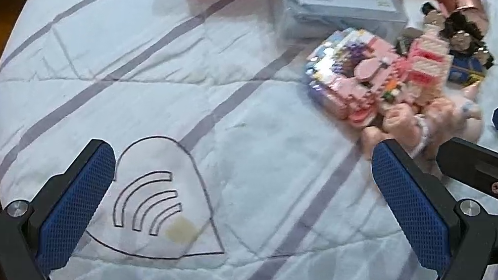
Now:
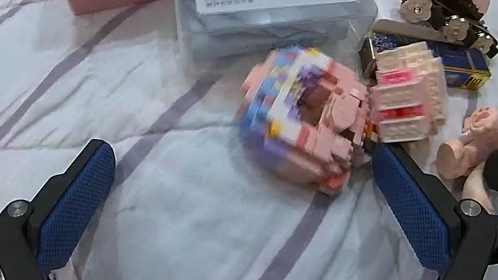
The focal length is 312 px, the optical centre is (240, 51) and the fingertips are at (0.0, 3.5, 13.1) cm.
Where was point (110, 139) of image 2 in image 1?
[221, 82]
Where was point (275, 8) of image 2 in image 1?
[344, 7]
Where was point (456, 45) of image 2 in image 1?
[461, 53]
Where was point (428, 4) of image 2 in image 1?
[442, 19]
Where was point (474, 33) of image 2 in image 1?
[475, 47]
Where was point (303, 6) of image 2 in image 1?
[361, 9]
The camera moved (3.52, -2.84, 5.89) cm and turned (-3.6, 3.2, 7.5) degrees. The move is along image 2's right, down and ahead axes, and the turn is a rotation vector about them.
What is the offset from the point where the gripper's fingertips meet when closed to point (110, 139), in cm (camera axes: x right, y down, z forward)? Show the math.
Same point in image 1: (221, 82)
Lens distortion: too large to triangulate
Estimated depth ~ 11.5 cm
Right of the camera ~ -5.3 cm
Down from the camera ~ 3.5 cm
From the fingertips = (right, down, depth) - fingertips = (-5.3, 3.5, 11.5) - (0.0, 3.5, 13.1) = (-5.3, 0.0, -1.6) cm
Would closing now pinch that exact spot? no
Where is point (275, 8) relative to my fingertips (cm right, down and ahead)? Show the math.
Same point in image 1: (344, 7)
Lens distortion: too large to triangulate
Estimated depth ~ 12.4 cm
Right of the camera = (x - centre x) * depth / focal length = (275 - 240) * 12.4 / 312 = 1.4 cm
Down from the camera = (y - centre y) * depth / focal length = (8 - 51) * 12.4 / 312 = -1.7 cm
From the fingertips = (right, down, depth) - fingertips = (1.4, -1.7, 12.4) - (0.0, 3.5, 13.1) = (1.4, -5.2, -0.7) cm
Would closing now pinch that exact spot? no
